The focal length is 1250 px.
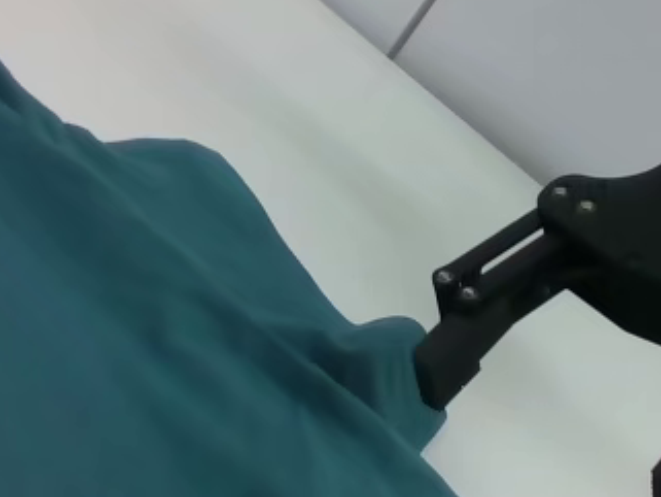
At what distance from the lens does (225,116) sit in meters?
0.619

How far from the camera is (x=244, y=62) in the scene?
2.256 feet

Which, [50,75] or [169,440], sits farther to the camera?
[50,75]

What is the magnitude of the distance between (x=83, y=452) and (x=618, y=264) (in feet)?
0.545

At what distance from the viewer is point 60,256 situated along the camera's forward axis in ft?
1.461

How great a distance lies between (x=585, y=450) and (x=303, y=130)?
0.224 meters

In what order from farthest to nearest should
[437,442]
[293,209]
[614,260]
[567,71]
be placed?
[567,71], [293,209], [437,442], [614,260]

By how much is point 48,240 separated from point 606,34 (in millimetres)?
462

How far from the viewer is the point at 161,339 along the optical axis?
43.7 cm

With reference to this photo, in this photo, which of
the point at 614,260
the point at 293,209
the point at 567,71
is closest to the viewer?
the point at 614,260

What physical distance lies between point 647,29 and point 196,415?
482mm

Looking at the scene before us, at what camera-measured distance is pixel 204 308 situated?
459 mm

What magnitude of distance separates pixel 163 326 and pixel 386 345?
0.101 meters

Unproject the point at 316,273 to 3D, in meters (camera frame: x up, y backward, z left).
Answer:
(-0.011, -0.547, 0.006)

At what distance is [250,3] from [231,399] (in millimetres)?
390

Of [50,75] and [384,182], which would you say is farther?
[384,182]

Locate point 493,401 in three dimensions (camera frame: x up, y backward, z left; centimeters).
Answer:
(-6.7, -55.0, -7.2)

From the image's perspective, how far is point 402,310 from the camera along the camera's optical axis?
0.569 meters

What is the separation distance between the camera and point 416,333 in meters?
0.525

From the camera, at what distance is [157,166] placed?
0.520 metres

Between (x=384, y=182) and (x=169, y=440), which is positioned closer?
(x=169, y=440)

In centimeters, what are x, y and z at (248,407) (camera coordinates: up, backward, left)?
(-5.5, -43.4, 2.9)

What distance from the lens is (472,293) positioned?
33.7cm
